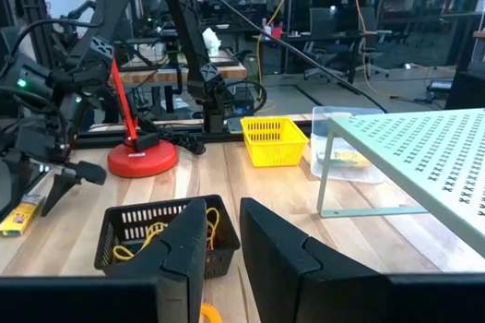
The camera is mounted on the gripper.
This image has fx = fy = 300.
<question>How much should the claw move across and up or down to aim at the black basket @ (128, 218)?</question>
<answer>Left: 106 millimeters and down: 154 millimeters.</answer>
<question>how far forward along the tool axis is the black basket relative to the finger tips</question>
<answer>257 millimeters.</answer>
